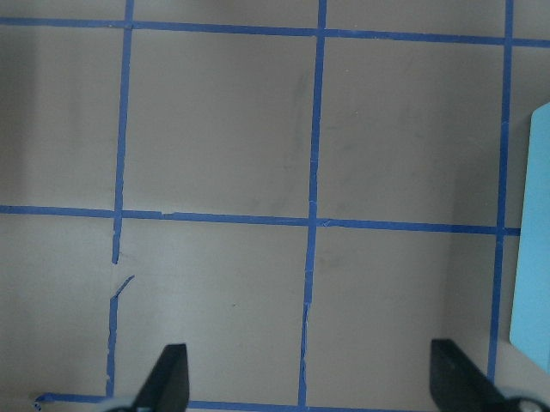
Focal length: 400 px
Can you measure the spot at pixel (226, 183) to the spot at pixel (396, 301) (inches)?
Answer: Approx. 10.4 inches.
What's the camera's distance to the spot at pixel (364, 75) (inches)?
Answer: Approx. 19.8 inches.
How far away does the spot at pixel (50, 157) sit from the point where this was shot (inches)?
Answer: Approx. 19.9 inches.
Work out how far the spot at pixel (396, 301) is from the camera's viewpoint. In inches, please.
Answer: Approx. 20.0 inches.
